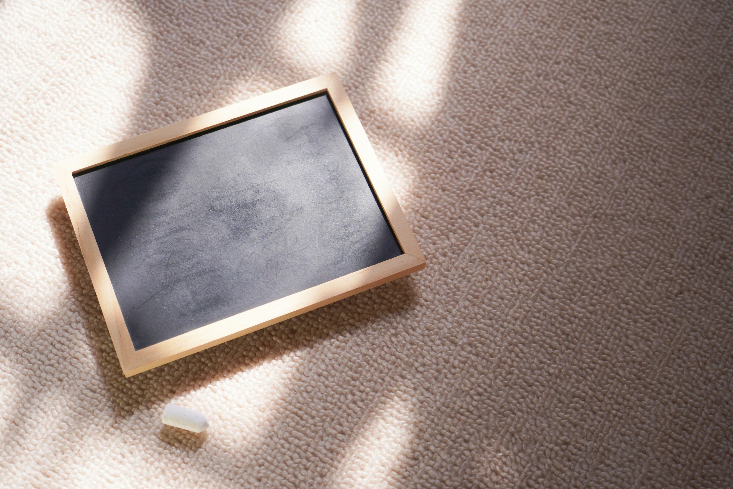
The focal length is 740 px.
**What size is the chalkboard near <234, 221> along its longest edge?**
around 23.1 cm

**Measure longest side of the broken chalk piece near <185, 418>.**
It comes to about 3.4 cm.

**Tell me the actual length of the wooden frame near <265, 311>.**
23.0 cm end to end.

